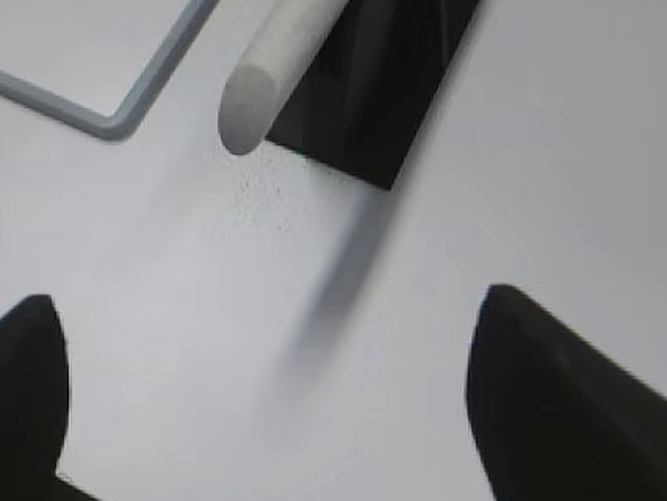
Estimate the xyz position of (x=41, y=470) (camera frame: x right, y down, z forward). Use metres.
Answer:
(-0.041, 0.031, 0.108)

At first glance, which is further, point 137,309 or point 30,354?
point 137,309

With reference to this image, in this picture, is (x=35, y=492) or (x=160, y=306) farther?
(x=160, y=306)

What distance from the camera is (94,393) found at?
34.5cm

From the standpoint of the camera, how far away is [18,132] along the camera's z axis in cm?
38.9

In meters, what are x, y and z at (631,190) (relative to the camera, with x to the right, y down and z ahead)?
(0.150, -0.031, 0.399)

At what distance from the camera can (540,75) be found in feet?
1.382

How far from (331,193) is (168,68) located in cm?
11.4

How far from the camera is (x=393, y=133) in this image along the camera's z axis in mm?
398

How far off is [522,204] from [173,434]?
20.2 cm

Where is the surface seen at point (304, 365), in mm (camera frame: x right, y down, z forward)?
(-13, 52, 356)

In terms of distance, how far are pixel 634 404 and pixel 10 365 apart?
0.240ft

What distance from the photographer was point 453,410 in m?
0.354

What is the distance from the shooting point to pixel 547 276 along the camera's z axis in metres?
0.380

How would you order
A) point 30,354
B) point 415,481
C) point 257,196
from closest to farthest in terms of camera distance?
point 30,354, point 415,481, point 257,196

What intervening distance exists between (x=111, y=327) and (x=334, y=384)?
0.348ft

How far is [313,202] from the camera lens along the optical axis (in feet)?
1.266

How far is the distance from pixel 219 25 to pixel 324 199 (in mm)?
122

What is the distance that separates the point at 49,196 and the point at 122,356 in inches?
3.62

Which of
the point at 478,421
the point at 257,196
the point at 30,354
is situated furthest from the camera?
the point at 257,196

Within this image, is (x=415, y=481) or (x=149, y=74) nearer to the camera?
(x=415, y=481)

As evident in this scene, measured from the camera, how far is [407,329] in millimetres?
366

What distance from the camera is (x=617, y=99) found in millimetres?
419
